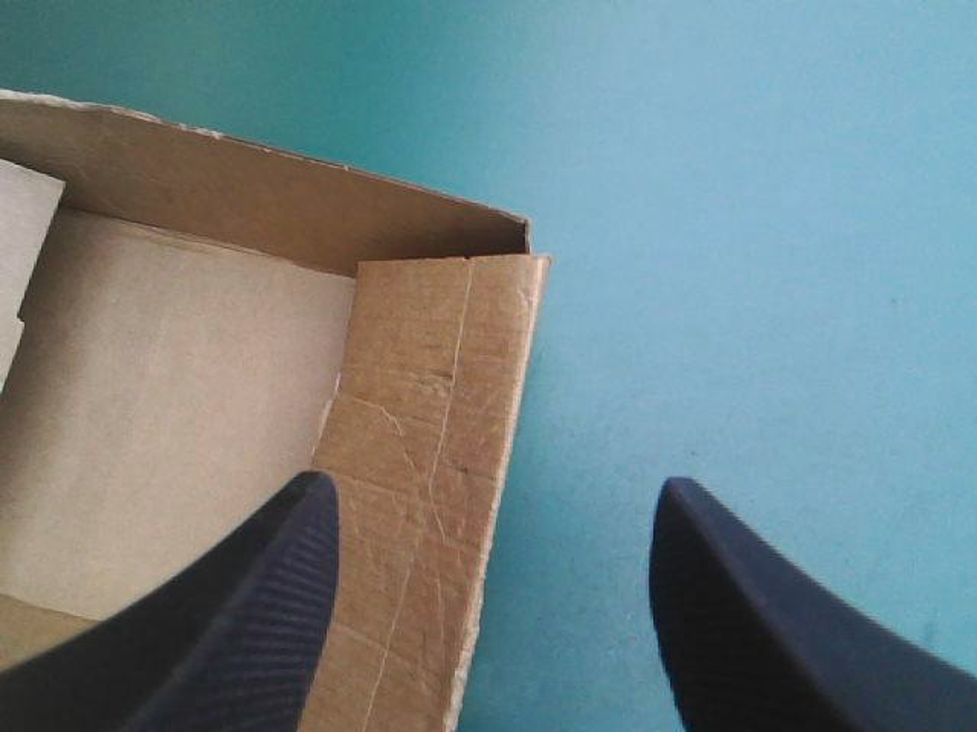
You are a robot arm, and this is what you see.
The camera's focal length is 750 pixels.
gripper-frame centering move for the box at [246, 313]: Left: 0.11 m, then down: 0.04 m.
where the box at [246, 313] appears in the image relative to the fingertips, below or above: Above.
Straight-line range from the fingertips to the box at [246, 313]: 0.25 m.
